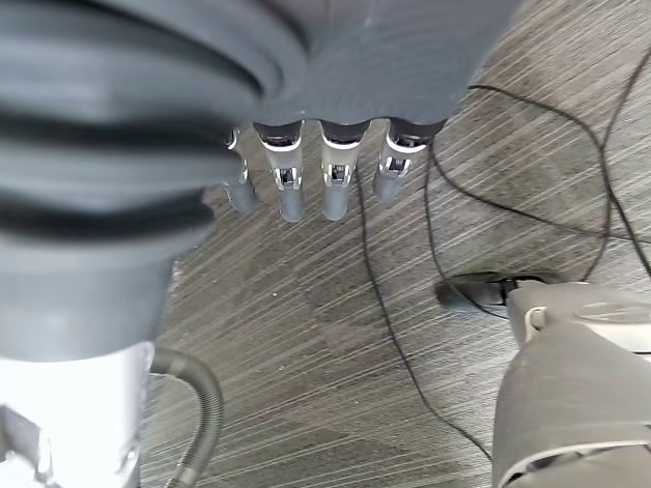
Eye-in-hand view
Looking at the spot at pixel (225, 435) and the spot at pixel (504, 415), the one further back is the spot at pixel (225, 435).
The spot at pixel (256, 293) appears at a camera distance of 29.7 in.
Checking the spot at pixel (462, 56) against the spot at pixel (445, 225), the one with less depth is the spot at pixel (462, 56).
The camera's distance to the spot at pixel (373, 331) is greater than its distance to the spot at pixel (532, 381) by 16.7 in.
